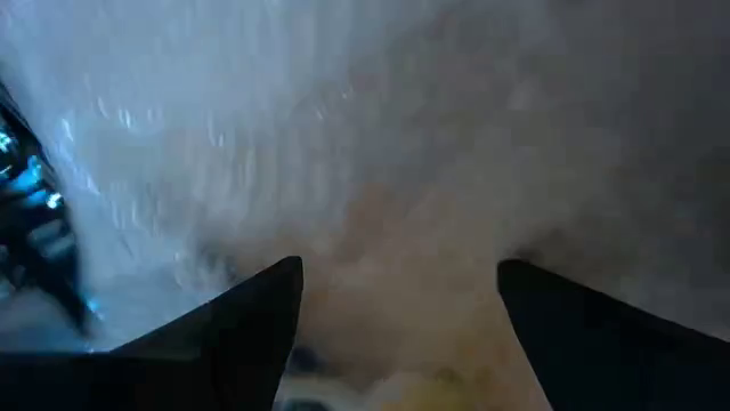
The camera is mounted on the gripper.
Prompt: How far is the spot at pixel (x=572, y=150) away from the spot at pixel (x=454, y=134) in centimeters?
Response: 3 centimetres

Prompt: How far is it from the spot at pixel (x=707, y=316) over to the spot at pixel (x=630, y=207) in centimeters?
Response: 3 centimetres

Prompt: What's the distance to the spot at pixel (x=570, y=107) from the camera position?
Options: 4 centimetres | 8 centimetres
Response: 8 centimetres

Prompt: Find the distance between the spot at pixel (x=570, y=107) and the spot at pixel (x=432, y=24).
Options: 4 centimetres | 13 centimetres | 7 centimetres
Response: 4 centimetres

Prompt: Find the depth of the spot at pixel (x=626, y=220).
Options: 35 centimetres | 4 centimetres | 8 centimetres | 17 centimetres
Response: 8 centimetres

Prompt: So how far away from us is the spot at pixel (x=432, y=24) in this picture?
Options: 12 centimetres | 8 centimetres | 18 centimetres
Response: 8 centimetres

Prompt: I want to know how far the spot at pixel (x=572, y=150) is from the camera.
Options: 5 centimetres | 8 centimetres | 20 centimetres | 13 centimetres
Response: 8 centimetres

